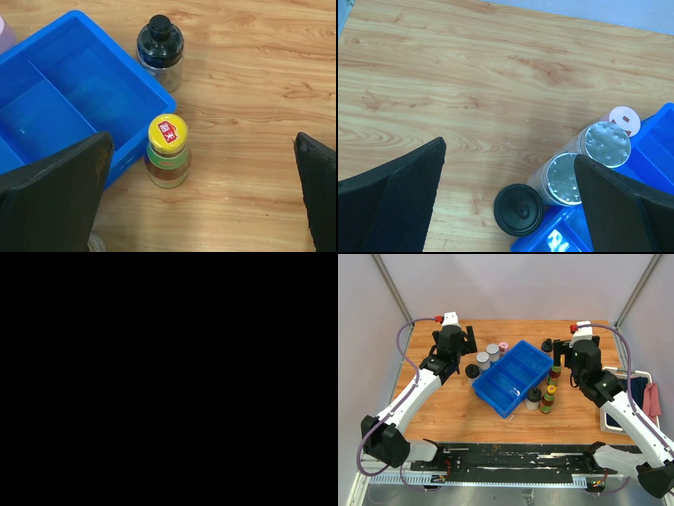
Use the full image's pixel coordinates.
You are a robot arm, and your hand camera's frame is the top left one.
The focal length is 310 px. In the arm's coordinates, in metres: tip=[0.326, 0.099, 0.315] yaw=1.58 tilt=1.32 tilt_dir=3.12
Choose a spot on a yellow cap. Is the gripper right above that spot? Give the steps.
Yellow cap: at (168, 131)
Where the gripper would land: (181, 209)
Gap right in the picture ≈ -0.019 m
Gap up in the picture ≈ 0.040 m
Picture right, in the arm's axes = (cos(yaw), sin(yaw)) = (cos(1.58), sin(1.58)) = (-0.009, 1.000)
Picture up, in the arm's axes = (-sin(yaw), cos(yaw)) = (-1.000, -0.009)
Move = gap right × picture right + gap up × picture up = -0.019 × (-0.009, 1.000) + 0.040 × (-1.000, -0.009) = (-0.040, -0.019) m
Goal = tip + move = (0.326, 0.099) + (-0.040, -0.019) = (0.286, 0.080) m
Distance to move = √((-0.040)² + (-0.019)²) = 0.044 m
Lined up (within 0.02 m)? 0.044 ≥ 0.02, so no
